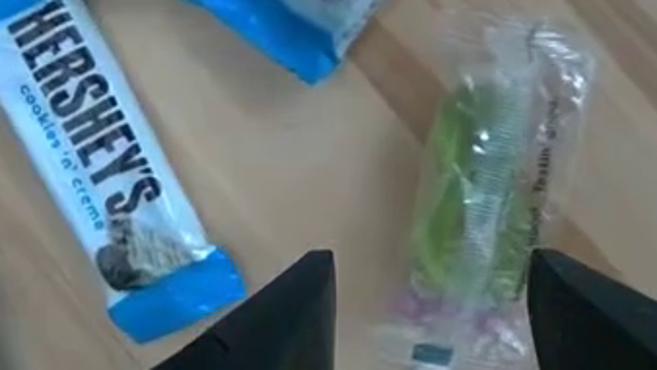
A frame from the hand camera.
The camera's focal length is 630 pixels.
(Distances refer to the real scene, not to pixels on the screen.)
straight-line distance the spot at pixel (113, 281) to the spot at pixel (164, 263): 1.3cm
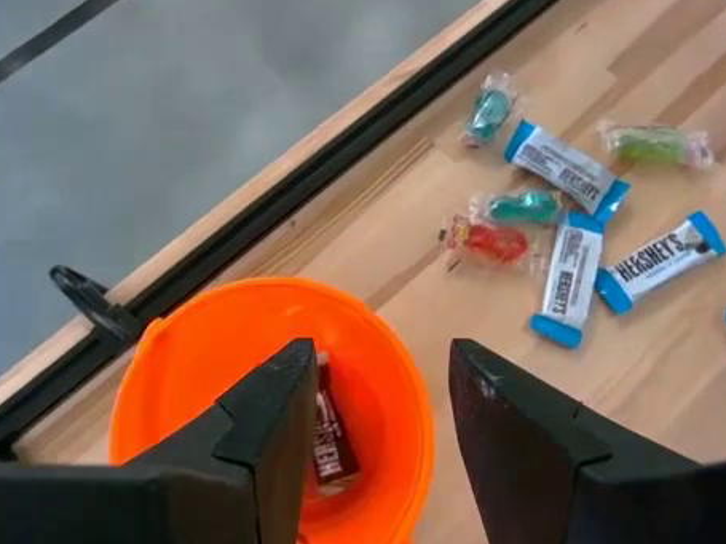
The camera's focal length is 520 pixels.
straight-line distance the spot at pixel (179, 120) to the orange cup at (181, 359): 132.0cm
